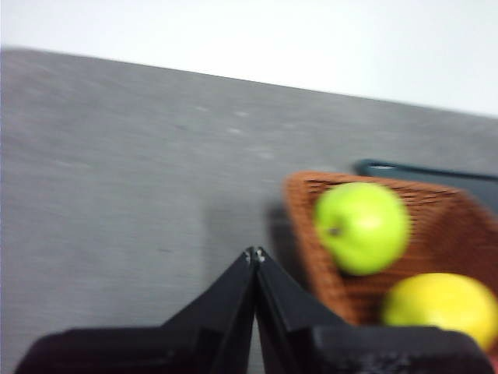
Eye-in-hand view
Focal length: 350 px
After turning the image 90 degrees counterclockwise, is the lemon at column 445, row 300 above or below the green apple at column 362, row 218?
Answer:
above
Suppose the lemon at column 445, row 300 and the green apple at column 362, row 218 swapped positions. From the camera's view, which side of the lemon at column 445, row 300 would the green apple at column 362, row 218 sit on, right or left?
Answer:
right
